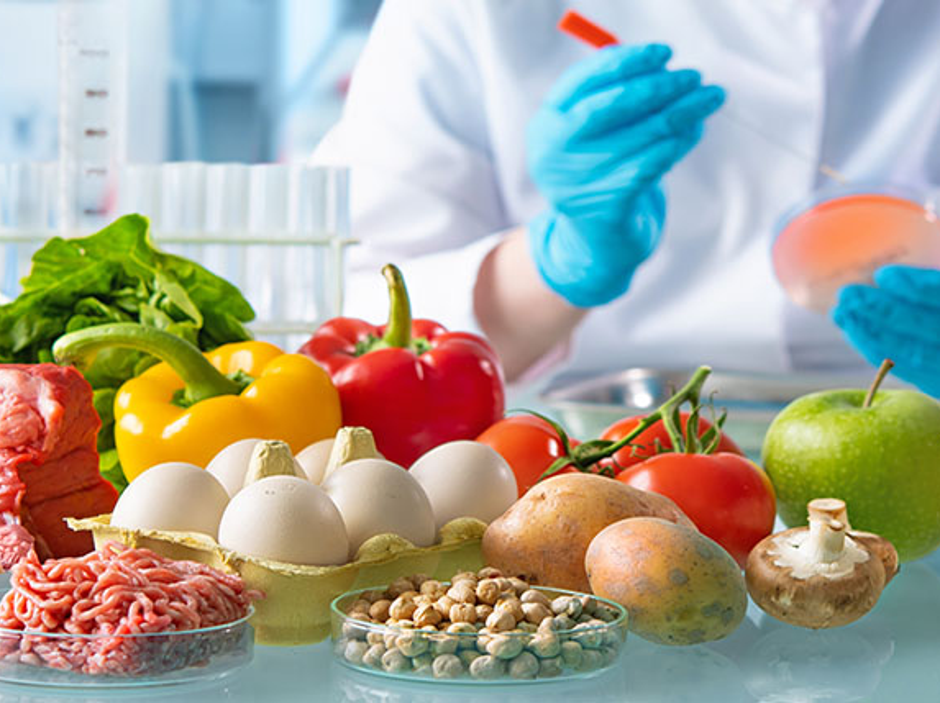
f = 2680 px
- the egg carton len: 13.4 centimetres
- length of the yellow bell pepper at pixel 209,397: 11.3 centimetres
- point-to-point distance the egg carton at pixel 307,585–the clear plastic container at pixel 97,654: 7.5 centimetres
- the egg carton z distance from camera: 85.8 centimetres
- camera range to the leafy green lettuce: 115.1 centimetres
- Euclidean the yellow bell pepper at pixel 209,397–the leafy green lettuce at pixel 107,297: 11.4 centimetres
